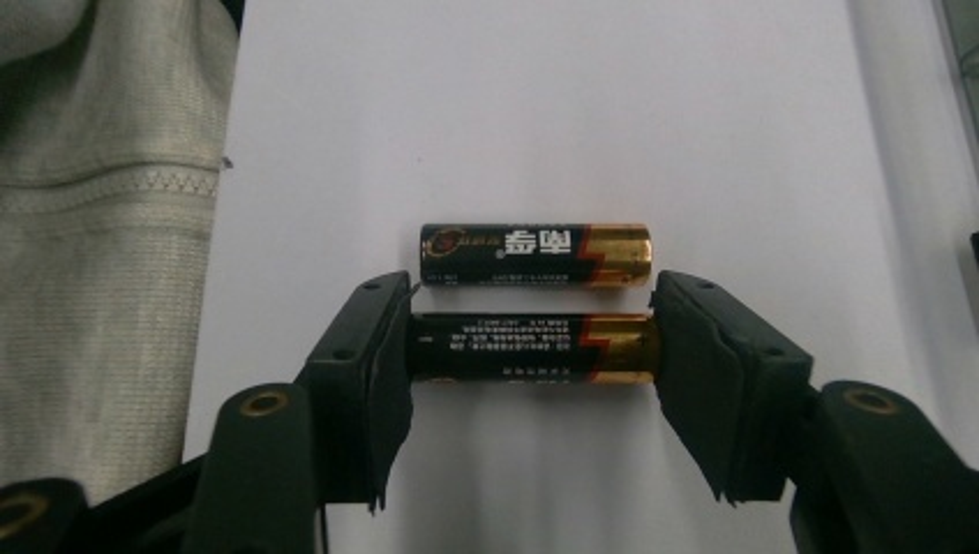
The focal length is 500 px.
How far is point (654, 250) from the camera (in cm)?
12.1
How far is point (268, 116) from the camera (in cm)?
12.9
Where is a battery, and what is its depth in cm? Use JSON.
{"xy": [474, 255], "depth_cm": 10.4}
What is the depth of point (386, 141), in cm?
12.7
